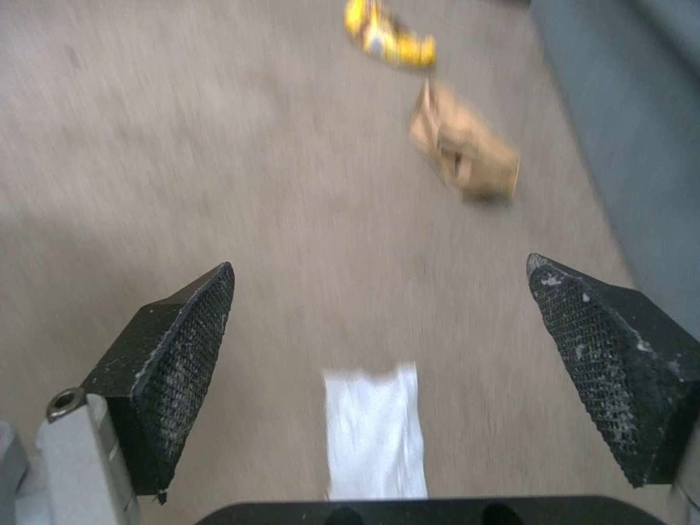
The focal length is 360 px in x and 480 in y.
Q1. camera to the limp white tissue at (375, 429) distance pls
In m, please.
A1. 0.324 m

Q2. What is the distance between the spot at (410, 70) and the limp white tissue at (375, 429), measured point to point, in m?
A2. 0.491 m

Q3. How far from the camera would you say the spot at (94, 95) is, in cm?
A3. 47.6 cm

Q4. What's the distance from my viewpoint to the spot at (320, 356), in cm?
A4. 35.1 cm

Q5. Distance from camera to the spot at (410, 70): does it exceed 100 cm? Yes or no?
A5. no

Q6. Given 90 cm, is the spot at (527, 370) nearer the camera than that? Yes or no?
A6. yes

